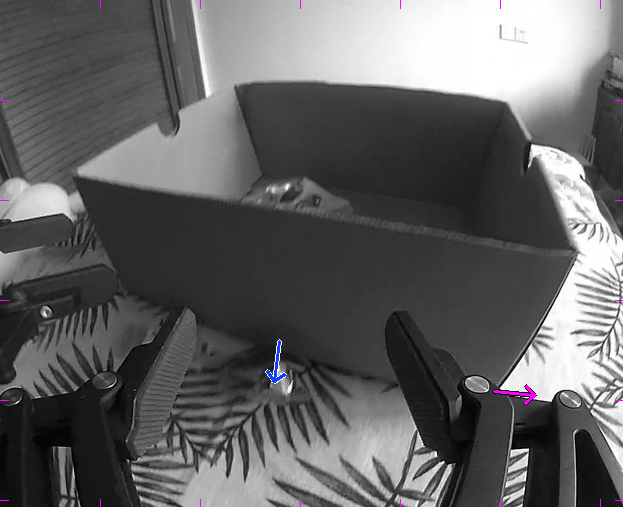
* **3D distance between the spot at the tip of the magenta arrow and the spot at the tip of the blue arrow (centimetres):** 17
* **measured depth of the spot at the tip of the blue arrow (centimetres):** 19
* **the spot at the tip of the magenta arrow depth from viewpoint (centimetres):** 18
